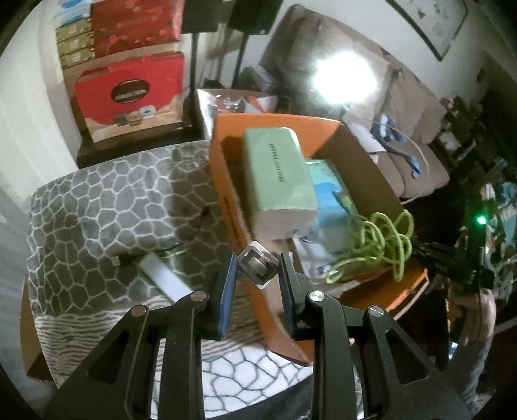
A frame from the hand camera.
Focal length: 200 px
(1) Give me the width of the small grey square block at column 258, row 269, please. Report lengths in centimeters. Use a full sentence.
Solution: The small grey square block at column 258, row 269 has a width of 2.8 cm.
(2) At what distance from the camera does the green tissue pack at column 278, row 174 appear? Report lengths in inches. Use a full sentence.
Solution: The camera is separated from the green tissue pack at column 278, row 174 by 8.4 in.
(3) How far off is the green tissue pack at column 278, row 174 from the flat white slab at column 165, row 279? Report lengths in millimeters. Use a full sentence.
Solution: distance from the flat white slab at column 165, row 279 to the green tissue pack at column 278, row 174 is roughly 170 mm
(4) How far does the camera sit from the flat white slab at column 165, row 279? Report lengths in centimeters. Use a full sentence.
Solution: From the lens, the flat white slab at column 165, row 279 is about 19.4 cm away.
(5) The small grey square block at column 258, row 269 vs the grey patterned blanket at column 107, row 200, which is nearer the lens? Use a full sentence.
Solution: The nearer to the camera, of the small grey square block at column 258, row 269 and the grey patterned blanket at column 107, row 200, is the small grey square block.
